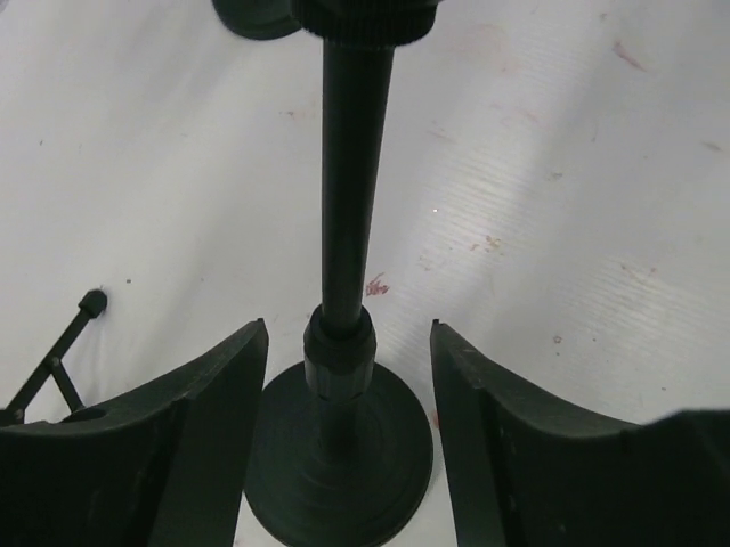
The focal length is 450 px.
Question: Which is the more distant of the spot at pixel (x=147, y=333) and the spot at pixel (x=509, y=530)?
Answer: The spot at pixel (x=147, y=333)

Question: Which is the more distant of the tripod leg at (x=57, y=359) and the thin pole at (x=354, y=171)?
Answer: The tripod leg

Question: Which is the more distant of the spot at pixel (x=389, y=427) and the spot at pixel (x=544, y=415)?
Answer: The spot at pixel (x=389, y=427)

